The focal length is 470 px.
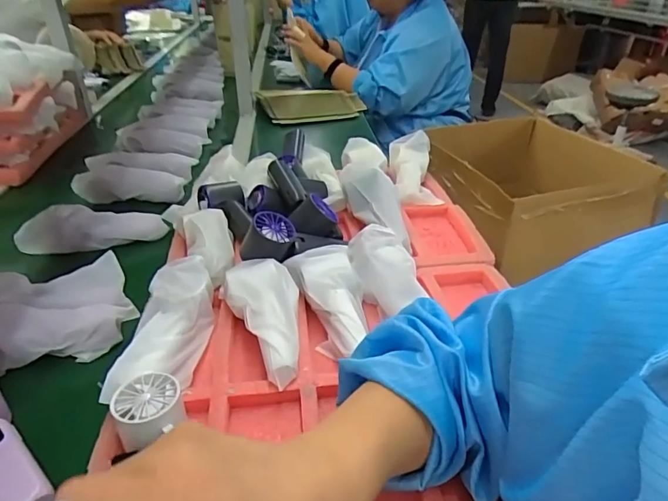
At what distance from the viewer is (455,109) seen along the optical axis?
58.05 inches

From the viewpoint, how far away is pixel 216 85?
4.322 ft

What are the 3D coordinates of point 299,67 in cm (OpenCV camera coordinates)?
(-10.5, -55.8, 142.1)

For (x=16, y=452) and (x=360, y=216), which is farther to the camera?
(x=360, y=216)

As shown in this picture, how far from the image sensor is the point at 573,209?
1.03 m

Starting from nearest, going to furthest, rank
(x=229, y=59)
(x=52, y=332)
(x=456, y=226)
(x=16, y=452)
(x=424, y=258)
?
(x=16, y=452)
(x=52, y=332)
(x=424, y=258)
(x=456, y=226)
(x=229, y=59)

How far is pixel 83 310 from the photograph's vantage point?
0.50 m

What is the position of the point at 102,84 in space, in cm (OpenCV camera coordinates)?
(-68.8, -49.4, 138.3)

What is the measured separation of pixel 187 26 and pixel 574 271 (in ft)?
7.86

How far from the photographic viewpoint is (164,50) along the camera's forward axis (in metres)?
2.13

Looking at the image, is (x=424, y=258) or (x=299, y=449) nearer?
(x=299, y=449)

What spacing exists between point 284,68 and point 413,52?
1.467ft

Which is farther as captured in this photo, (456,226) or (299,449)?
(456,226)

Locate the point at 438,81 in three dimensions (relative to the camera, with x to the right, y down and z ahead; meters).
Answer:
(0.307, -0.495, 1.367)

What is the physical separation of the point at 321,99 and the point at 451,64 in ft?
1.37

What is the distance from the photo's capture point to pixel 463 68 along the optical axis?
1406 mm

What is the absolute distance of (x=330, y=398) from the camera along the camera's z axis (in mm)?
444

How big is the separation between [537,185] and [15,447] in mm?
1606

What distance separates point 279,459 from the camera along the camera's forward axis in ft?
0.72

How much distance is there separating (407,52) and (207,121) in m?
0.58

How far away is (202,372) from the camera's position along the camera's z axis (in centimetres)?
45.8

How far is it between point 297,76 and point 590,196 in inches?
36.94

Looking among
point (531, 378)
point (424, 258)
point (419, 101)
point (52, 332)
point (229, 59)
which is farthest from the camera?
point (229, 59)
